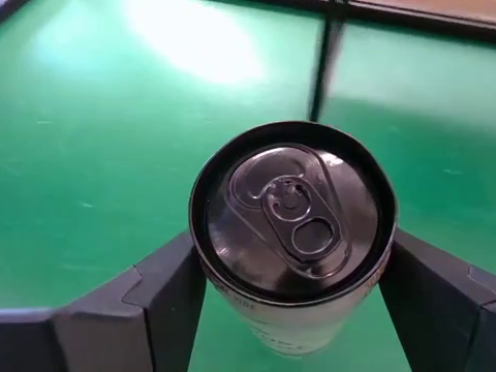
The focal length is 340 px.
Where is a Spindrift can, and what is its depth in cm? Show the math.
Pixel: (292, 208)
Edges: (228, 144), (360, 299)
Apparent size = sqrt((360 - 228)^2 + (299 - 144)^2) = 204 px
Actual size: about 5.6 cm
Distance = focal length * actual size / apparent size = 340 * 5.6 / 204 = 9.3 cm
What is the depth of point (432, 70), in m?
0.40
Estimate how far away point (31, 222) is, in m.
0.29
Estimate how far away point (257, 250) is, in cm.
8.5
